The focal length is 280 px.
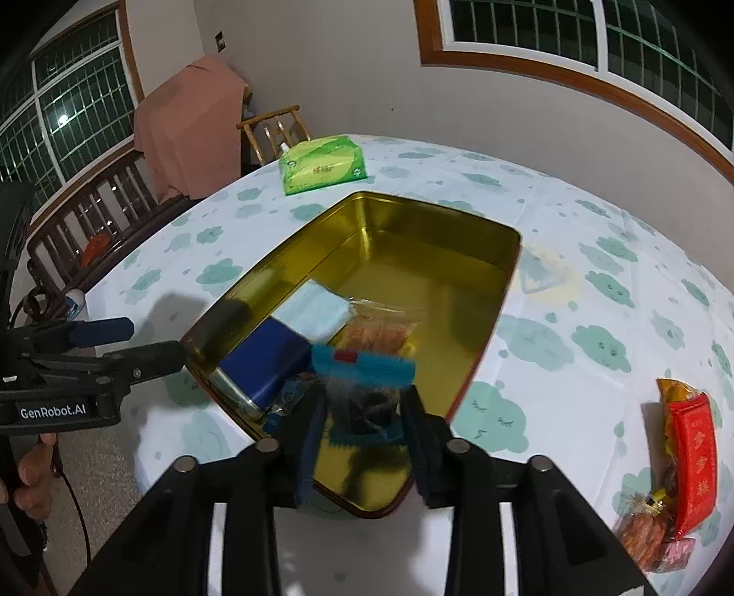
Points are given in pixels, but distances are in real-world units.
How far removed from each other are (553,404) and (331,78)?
1731 millimetres

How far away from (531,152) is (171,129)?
208.1 cm

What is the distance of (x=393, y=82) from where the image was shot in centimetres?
98.4

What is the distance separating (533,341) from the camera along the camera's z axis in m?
0.192

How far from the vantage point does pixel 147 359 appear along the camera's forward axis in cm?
10.9

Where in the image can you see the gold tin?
(486, 321)

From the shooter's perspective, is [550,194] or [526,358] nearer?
[526,358]

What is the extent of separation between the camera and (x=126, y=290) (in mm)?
327

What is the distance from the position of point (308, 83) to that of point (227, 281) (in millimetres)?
1684

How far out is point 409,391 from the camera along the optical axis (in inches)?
4.27

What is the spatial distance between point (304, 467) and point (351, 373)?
4.6 cm

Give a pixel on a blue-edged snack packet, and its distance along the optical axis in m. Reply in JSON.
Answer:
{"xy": [363, 390], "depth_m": 0.109}

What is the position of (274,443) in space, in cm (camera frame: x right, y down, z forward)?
(-2.6, 3.8, 7.7)

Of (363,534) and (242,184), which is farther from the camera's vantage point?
(242,184)

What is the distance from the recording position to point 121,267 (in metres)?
0.384

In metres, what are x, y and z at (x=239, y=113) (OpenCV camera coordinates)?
(-0.879, -1.476, 1.507)

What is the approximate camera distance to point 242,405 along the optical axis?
0.170 m

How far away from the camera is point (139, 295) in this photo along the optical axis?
1.012ft

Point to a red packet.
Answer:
[693,454]

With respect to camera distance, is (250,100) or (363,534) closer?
(363,534)
